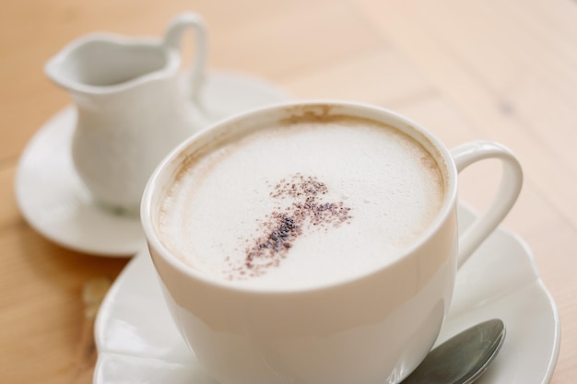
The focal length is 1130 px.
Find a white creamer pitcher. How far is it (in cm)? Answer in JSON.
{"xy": [128, 107], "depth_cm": 47.4}
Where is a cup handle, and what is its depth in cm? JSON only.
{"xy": [500, 198], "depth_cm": 38.7}
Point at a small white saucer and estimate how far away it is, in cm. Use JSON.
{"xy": [71, 197], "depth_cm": 49.7}
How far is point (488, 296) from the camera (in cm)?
39.5
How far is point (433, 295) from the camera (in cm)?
36.0
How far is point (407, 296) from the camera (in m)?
0.351
